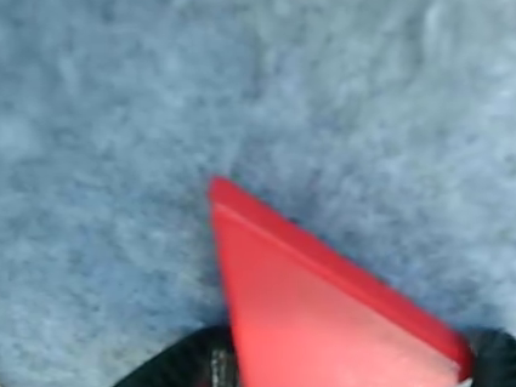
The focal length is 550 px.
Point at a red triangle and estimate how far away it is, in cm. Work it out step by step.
Location: (340, 359)
Edge pixels: (234, 343), (419, 309)
Apparent size = sqrt((419 - 234)^2 + (343 - 309)^2) = 188 px
Real size ≈ 3.6 cm
Distance from the camera = focal length * real size / apparent size = 550 * 3.6 / 188 = 10.5 cm
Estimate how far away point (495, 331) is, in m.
0.114
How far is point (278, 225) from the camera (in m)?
0.094
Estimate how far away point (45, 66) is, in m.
0.081
